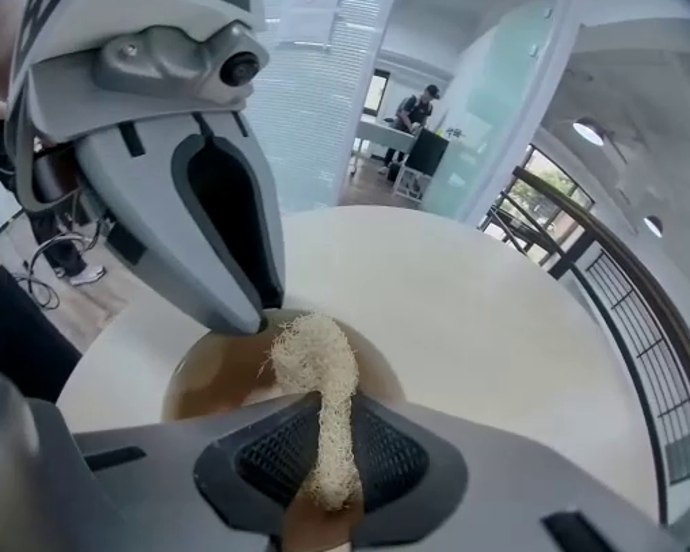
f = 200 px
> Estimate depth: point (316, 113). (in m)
1.106 m from the camera.
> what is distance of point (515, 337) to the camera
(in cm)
Estimated at 21.4 cm.
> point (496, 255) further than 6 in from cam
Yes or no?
Yes
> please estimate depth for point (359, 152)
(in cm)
Around 375.3 cm.
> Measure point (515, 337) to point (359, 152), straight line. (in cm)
They're about 435.6 cm apart.
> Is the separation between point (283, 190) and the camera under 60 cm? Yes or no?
No
